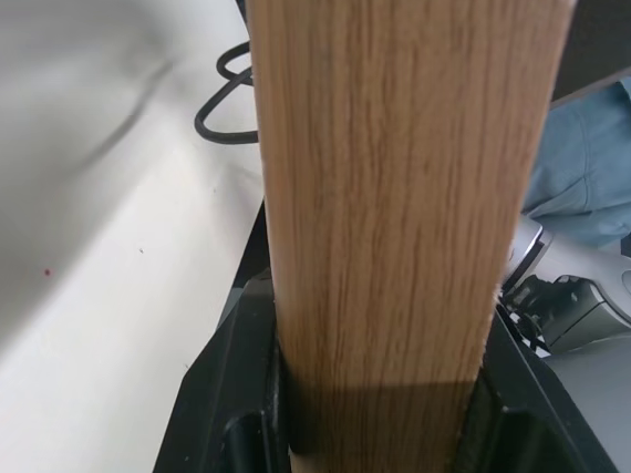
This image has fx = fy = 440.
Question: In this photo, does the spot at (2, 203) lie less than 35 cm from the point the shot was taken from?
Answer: yep

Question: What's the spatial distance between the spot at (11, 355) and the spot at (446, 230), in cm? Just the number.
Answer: 17.6

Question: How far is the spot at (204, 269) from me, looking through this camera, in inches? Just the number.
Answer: 12.2

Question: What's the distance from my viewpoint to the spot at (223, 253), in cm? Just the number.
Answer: 33.9

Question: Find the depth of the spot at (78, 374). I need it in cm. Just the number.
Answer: 19.0

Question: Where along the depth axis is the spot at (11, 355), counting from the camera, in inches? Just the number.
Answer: 6.4

